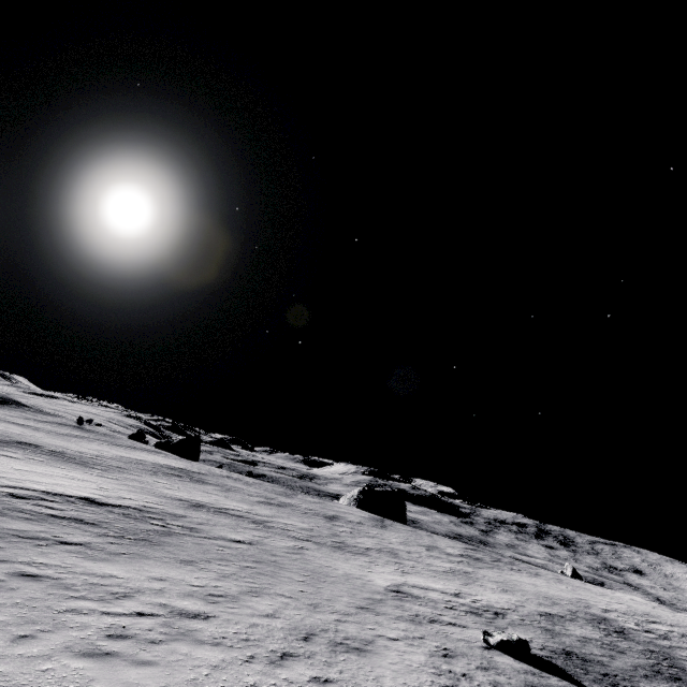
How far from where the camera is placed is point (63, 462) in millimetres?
29062

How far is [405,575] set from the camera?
20203mm

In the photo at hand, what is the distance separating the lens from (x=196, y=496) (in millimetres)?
29703

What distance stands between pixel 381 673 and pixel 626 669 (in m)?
12.8

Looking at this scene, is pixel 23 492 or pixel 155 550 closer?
pixel 155 550

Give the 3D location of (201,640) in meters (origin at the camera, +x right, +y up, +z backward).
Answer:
(-2.95, -6.16, -7.13)

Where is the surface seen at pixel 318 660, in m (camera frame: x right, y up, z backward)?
(-0.56, -7.02, -7.60)

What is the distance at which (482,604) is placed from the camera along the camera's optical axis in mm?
18109

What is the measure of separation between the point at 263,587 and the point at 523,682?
8.05m

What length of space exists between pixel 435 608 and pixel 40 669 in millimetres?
14830

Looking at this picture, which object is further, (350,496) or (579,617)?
(350,496)

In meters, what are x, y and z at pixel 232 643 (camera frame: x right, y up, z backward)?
(-2.38, -6.42, -7.35)

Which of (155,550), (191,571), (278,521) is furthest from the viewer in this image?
(278,521)

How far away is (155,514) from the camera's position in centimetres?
1845

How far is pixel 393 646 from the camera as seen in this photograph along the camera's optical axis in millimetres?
9562

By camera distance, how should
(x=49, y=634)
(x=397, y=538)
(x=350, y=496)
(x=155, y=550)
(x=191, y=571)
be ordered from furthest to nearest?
(x=350, y=496) > (x=397, y=538) > (x=155, y=550) > (x=191, y=571) > (x=49, y=634)

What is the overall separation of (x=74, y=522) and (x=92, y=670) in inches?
412

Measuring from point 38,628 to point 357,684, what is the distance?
6074 mm

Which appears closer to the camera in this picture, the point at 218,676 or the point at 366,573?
the point at 218,676

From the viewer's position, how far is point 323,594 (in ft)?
41.9

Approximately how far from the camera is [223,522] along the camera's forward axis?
2153 cm

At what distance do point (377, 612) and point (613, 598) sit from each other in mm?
33000

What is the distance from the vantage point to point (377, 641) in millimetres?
9641
